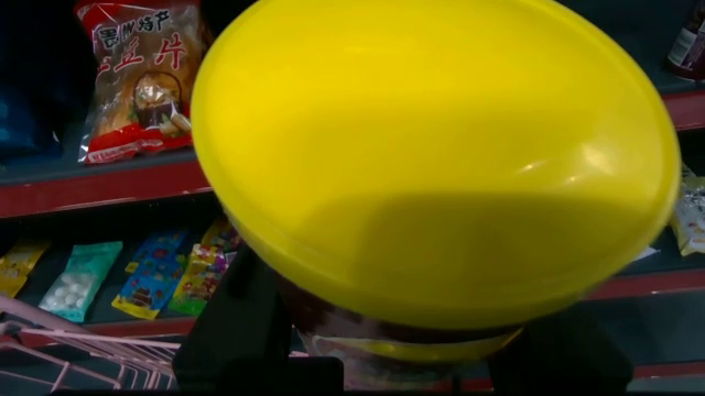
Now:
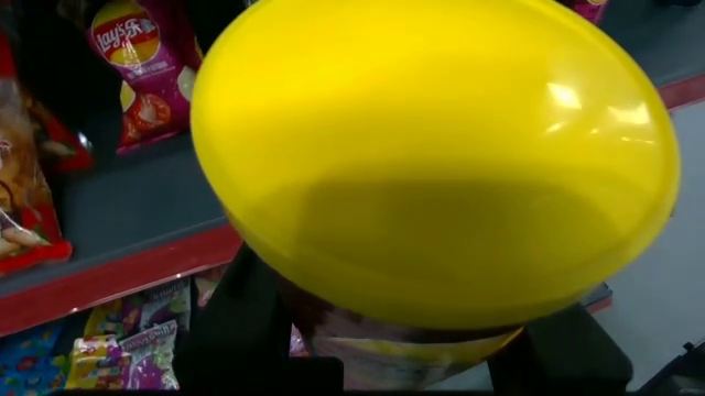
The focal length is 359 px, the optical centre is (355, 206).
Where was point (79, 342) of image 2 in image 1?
[197, 247]
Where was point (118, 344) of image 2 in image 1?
[224, 256]
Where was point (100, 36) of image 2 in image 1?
out of view
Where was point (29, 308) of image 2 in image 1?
[176, 180]
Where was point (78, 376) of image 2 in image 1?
[191, 273]
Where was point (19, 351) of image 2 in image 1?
[156, 243]
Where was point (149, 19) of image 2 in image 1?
out of view
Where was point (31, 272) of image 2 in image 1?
[182, 152]
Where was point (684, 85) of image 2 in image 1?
out of view
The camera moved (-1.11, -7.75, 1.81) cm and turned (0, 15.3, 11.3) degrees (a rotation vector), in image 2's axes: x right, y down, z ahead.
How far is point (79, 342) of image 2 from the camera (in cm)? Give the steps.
In image 1: (197, 247)
Lens distortion: small
With the camera's turn undone = (197, 247) rotated by (0, -15.3, -11.3) degrees = (79, 300)
Disparity in y = 300 − 342 = -42 px
Pixels from centre = 300 − 206 = 94 px
Depth = (focal length × move down − pixels from centre × move ahead) ÷ disparity = (359 × (-7.75) − 94 × 1.81) ÷ (-42) = (-2782.25 − 170.14) ÷ (-42) = -2952.39 ÷ (-42) = 70.3 cm
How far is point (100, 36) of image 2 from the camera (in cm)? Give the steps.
In image 1: out of view, so can't triangulate
Depth by eye ≈ 41.8 cm
